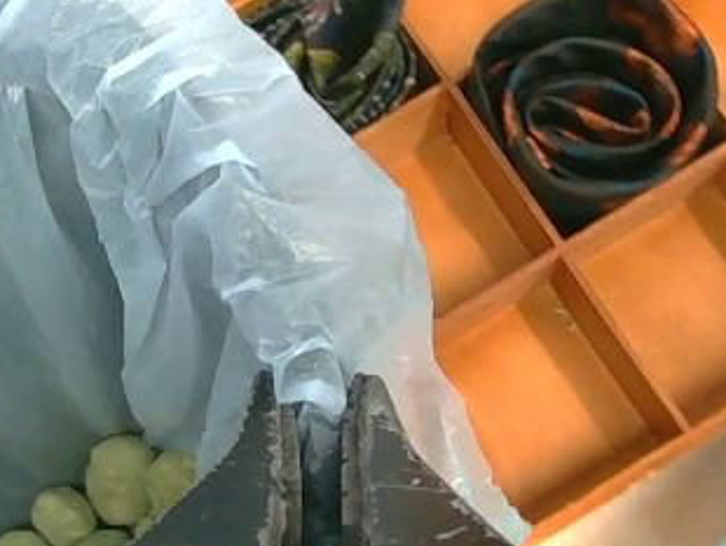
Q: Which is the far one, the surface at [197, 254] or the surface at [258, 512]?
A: The surface at [197, 254] is further.
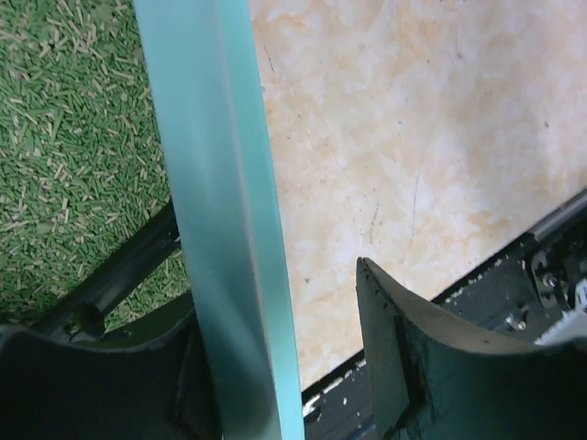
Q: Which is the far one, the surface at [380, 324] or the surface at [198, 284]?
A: The surface at [380, 324] is further.
